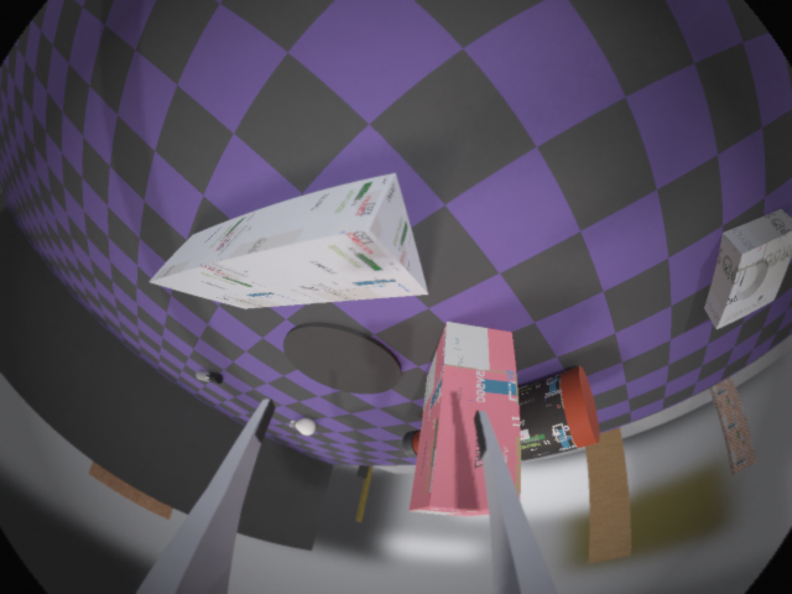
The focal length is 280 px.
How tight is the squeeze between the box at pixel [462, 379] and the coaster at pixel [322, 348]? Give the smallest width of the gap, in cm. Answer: About 2.1 cm
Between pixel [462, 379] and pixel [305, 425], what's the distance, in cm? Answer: About 28.9 cm
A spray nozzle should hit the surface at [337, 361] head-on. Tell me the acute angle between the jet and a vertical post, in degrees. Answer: About 0 degrees
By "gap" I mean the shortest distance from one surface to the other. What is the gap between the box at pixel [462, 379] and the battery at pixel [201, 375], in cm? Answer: About 27.9 cm
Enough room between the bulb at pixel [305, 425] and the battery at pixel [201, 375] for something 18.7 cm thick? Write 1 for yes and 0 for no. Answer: 0
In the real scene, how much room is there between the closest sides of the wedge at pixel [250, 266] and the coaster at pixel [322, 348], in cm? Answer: About 1.9 cm
